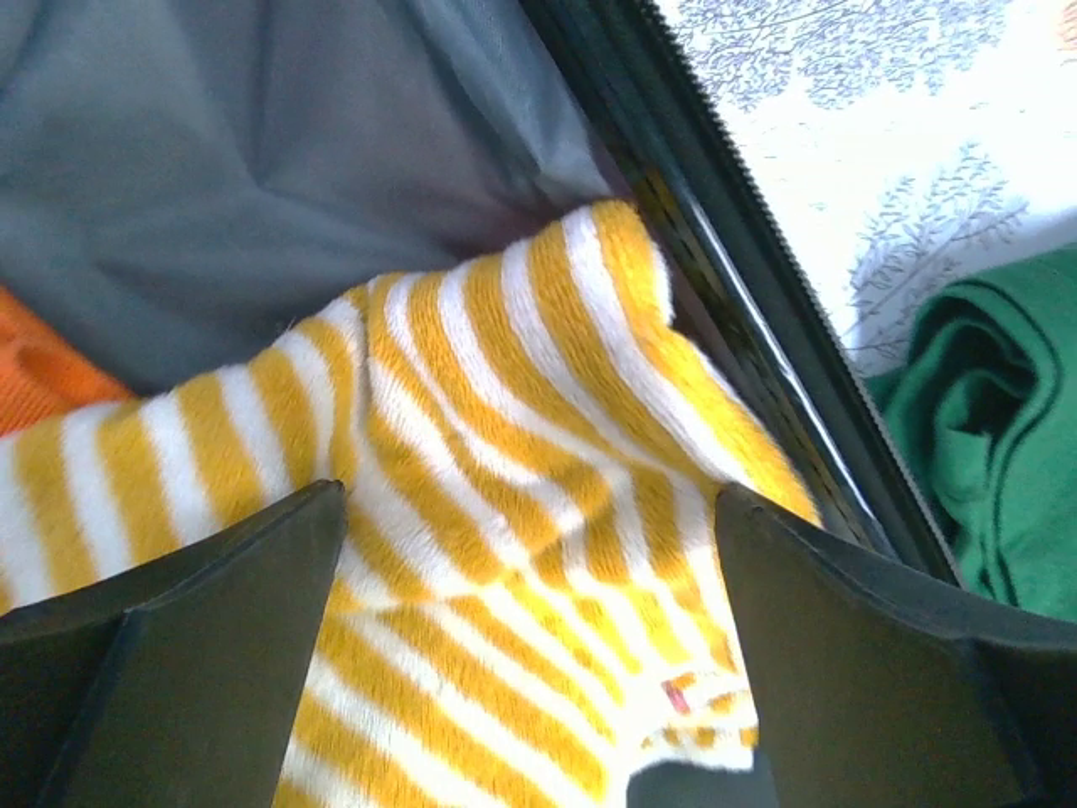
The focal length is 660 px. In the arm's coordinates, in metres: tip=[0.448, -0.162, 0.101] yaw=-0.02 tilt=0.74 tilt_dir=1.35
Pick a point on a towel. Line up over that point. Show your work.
Towel: pixel (532, 446)
Going straight down, the gripper lands at: (520, 486)
Gap right in the picture ~ 0.002 m
Gap up in the picture ~ 0.010 m
Picture right, in the arm's axes = (cos(yaw), sin(yaw)) = (cos(-0.02), sin(-0.02)) = (1.000, -0.020)
Picture up, in the arm's axes = (-sin(yaw), cos(yaw)) = (0.020, 1.000)
Move = gap right * picture right + gap up * picture up = 0.002 * (1.000, -0.020) + 0.010 * (0.020, 1.000) = (0.002, 0.010) m
Goal = tip + move = (0.448, -0.162) + (0.002, 0.010) = (0.450, -0.152) m
Distance to move = sqrt(0.002**2 + 0.010**2) = 0.010 m
Lined up before moving (within 0.02 m)? 0.010 < 0.02, so yes
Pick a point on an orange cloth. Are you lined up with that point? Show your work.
Orange cloth: pixel (46, 379)
Going straight down, the gripper lands at: (520, 486)
Gap right in the picture ~ -0.103 m
Gap up in the picture ~ 0.027 m
Picture right, in the arm's axes = (cos(yaw), sin(yaw)) = (cos(-0.02), sin(-0.02)) = (1.000, -0.020)
Picture up, in the arm's axes = (-sin(yaw), cos(yaw)) = (0.020, 1.000)
Move = gap right * picture right + gap up * picture up = -0.103 * (1.000, -0.020) + 0.027 * (0.020, 1.000) = (-0.102, 0.029) m
Goal = tip + move = (0.448, -0.162) + (-0.102, 0.029) = (0.346, -0.133) m
Distance to move = sqrt((-0.102)**2 + 0.029**2) = 0.106 m
Lined up (within 0.02 m)? 0.106 >= 0.02, so no
